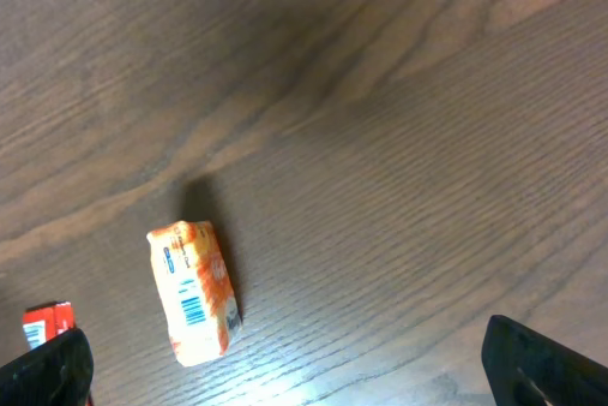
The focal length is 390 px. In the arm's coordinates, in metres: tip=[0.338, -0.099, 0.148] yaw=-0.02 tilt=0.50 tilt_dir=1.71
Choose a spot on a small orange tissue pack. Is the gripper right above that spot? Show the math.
Small orange tissue pack: at (194, 288)
Going straight down, the gripper lands at: (299, 284)
Error right in the image: about -0.053 m
Error up in the image: about 0.003 m
Image right, in the arm's axes = (cos(yaw), sin(yaw)) = (cos(-0.02), sin(-0.02)) = (1.000, -0.020)
Image up, in the arm's axes = (-sin(yaw), cos(yaw)) = (0.020, 1.000)
Move = error right * image right + error up * image up = -0.053 * (1.000, -0.020) + 0.003 * (0.020, 1.000) = (-0.053, 0.004) m
New position = tip + move = (0.338, -0.099) + (-0.053, 0.004) = (0.285, -0.095) m
Distance to move = sqrt((-0.053)^2 + 0.004^2) = 0.053 m
Lined up (within 0.02 m)? 0.053 >= 0.02, so no
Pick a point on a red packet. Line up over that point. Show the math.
Red packet: at (48, 320)
Going straight down, the gripper lands at: (299, 284)
Error right in the image: about -0.172 m
Error up in the image: about -0.028 m
Image right, in the arm's axes = (cos(yaw), sin(yaw)) = (cos(-0.02), sin(-0.02)) = (1.000, -0.020)
Image up, in the arm's axes = (-sin(yaw), cos(yaw)) = (0.020, 1.000)
Move = error right * image right + error up * image up = -0.172 * (1.000, -0.020) + (-0.028) * (0.020, 1.000) = (-0.173, -0.025) m
New position = tip + move = (0.338, -0.099) + (-0.173, -0.025) = (0.165, -0.124) m
Distance to move = sqrt((-0.173)^2 + (-0.025)^2) = 0.175 m
Lined up already (within 0.02 m)? 0.175 >= 0.02, so no
